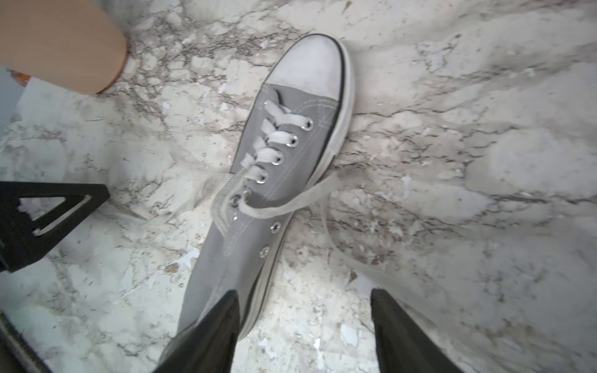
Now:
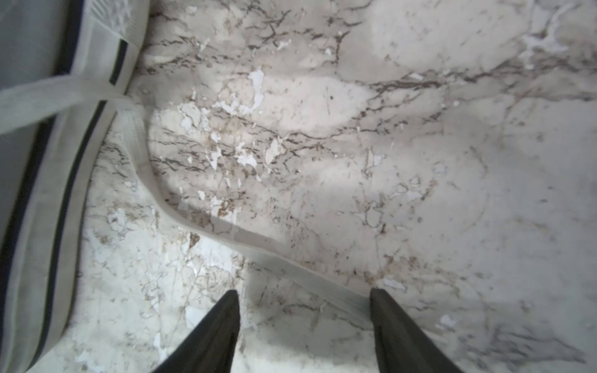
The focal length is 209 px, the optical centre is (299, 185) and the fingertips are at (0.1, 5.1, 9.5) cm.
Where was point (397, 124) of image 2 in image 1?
[512, 224]
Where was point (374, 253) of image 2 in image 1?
[494, 315]
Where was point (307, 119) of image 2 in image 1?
[441, 211]
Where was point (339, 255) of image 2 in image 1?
[464, 311]
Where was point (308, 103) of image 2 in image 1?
[442, 201]
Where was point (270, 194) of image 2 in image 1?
[411, 256]
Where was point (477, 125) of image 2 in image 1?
[580, 234]
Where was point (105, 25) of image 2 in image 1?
[331, 149]
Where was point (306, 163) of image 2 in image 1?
[439, 239]
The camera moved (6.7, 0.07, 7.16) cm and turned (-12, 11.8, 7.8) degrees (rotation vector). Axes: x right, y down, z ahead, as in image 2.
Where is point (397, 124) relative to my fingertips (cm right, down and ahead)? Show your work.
In image 1: (512, 224)
Lens distortion: small
Corrected for the turn = (512, 224) rotated by (12, -11.8, -7.8) degrees = (438, 155)
Disparity in x = 438 - 397 = 41 px
Pixels from centre = 438 - 299 = 139 px
Depth = (focal length · move right - pixels from centre · move ahead) / disparity = (209 · 6.7 - 139 · 7.16) / 41 = (1400.3 - 995.24) / 41 = 405.06 / 41 = 9.9 cm
Right of the camera ≈ 4.6 cm
Down from the camera ≈ -2.7 cm
Offset = (right, down, depth) - fingertips = (4.6, -2.7, 9.9) - (0.1, 5.1, 9.5) = (4.5, -7.8, 0.4) cm
Would the fingertips close on that exact spot? no
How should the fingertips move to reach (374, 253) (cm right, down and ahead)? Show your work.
In image 1: (494, 315)
Lens distortion: small
Corrected for the turn = (494, 315) rotated by (12, -11.8, -7.8) degrees = (424, 229)
Disparity in x = 424 - 374 = 50 px
Pixels from centre = 424 - 299 = 125 px
Depth = (focal length · move right - pixels from centre · move ahead) / disparity = (209 · 6.7 - 125 · 7.16) / 50 = (1400.3 - 895) / 50 = 505.3 / 50 = 10.1 cm
Right of the camera ≈ 3.6 cm
Down from the camera ≈ 3.1 cm
Offset = (right, down, depth) - fingertips = (3.6, 3.1, 10.1) - (0.1, 5.1, 9.5) = (3.5, -2.0, 0.6) cm
Would the fingertips close on that exact spot? maybe
